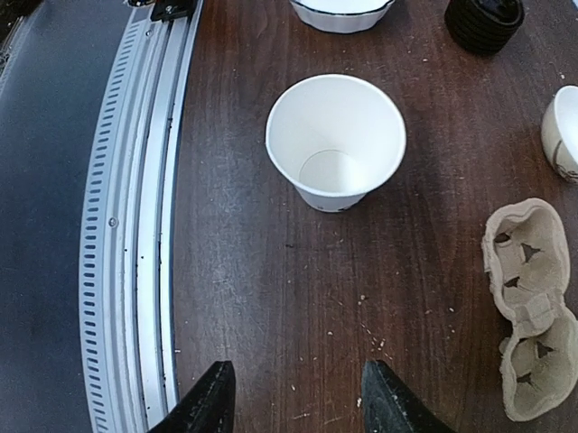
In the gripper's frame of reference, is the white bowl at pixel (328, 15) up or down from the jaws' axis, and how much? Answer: Up by 173 mm.
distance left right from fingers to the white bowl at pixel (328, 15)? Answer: Right by 36 mm.
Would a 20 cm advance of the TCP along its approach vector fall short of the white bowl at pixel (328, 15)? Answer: Yes.
